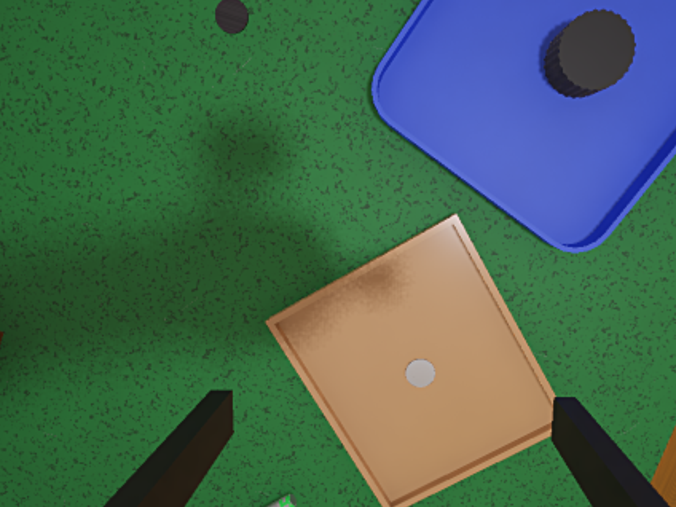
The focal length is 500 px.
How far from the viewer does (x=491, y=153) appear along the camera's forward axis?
0.335 m

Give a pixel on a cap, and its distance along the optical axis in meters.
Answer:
[590, 55], 0.289 meters

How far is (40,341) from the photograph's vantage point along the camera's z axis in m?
0.402

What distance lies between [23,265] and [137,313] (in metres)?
0.090

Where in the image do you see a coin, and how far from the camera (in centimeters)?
[420,372], 36.2 centimeters

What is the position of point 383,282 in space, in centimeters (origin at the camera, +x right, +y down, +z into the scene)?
(3.4, 2.2, 35.8)

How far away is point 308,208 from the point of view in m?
0.360

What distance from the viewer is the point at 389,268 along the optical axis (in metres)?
0.356

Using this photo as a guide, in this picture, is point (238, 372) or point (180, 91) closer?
point (180, 91)

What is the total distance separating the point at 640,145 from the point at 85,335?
1.395 ft

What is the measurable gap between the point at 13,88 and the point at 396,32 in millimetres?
267

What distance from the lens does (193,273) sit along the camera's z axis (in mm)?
378

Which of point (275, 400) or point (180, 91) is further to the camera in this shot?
point (275, 400)

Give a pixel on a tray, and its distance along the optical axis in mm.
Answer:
(397, 327), 362 mm

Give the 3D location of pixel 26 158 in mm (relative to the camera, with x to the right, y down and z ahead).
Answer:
(-219, -67, 381)

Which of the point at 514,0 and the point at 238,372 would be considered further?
the point at 238,372

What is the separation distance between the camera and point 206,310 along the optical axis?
1.251 feet

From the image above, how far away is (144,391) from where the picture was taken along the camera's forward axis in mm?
398

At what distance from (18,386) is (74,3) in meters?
0.285

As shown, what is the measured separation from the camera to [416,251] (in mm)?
352
